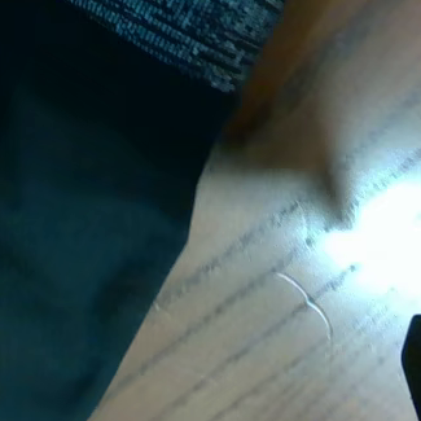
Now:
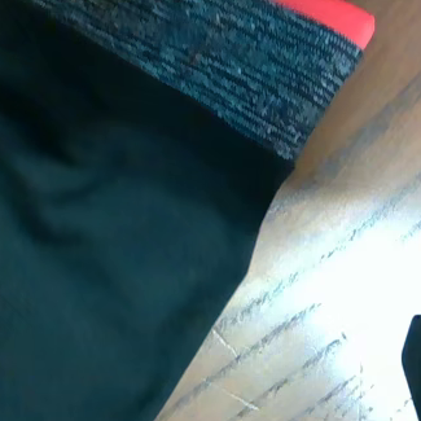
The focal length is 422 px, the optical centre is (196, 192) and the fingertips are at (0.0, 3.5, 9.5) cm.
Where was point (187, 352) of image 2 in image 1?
[125, 333]
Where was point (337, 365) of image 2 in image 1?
[303, 331]
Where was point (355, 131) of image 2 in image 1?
[323, 41]
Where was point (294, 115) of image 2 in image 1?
[233, 25]
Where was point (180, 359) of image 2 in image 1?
[118, 341]
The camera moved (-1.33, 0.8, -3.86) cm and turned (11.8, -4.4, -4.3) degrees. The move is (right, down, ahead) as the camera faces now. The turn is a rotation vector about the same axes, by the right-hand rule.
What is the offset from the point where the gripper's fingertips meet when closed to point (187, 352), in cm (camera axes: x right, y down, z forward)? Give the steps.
Same point in image 1: (125, 333)
Lens distortion: small
Corrected for the turn = (125, 333) rotated by (-11.8, 4.4, 4.3) degrees = (138, 431)
Disparity in y = 431 - 352 = 79 px
Pixels from centre = 431 - 192 = 239 px
Depth = (focal length × move down - pixels from centre × move ahead) / disparity = (422 × 0.8 - 239 × (-3.86)) / 79 = (337.6 - (-922.54)) / 79 = 1260.14 / 79 = 16.0 cm
Right of the camera = (x - centre x) × depth / focal length = (187 - 196) × 16.0 / 422 = -0.3 cm
Down from the camera = (y - centre y) × depth / focal length = (352 - 192) × 16.0 / 422 = 6.1 cm
Offset = (right, down, depth) - fingertips = (-0.3, 6.1, 16.0) - (0.0, 3.5, 9.5) = (-0.3, 2.6, 6.5) cm
Would the fingertips close on that exact spot? no
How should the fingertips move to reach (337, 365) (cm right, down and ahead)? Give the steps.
Same point in image 1: (303, 331)
Lens distortion: small
Corrected for the turn = (303, 331) rotated by (-11.8, 4.4, 4.3) degrees = (335, 451)
Disparity in y = 451 - 365 = 86 px
Pixels from centre = 451 - 192 = 259 px
Depth = (focal length × move down - pixels from centre × move ahead) / disparity = (422 × 0.8 - 259 × (-3.86)) / 86 = (337.6 - (-999.74)) / 86 = 1337.34 / 86 = 15.6 cm
Right of the camera = (x - centre x) × depth / focal length = (337 - 196) × 15.6 / 422 = 5.2 cm
Down from the camera = (y - centre y) × depth / focal length = (365 - 192) × 15.6 / 422 = 6.4 cm
Offset = (right, down, depth) - fingertips = (5.2, 6.4, 15.6) - (0.0, 3.5, 9.5) = (5.2, 2.9, 6.1) cm
Would the fingertips close on that exact spot? no
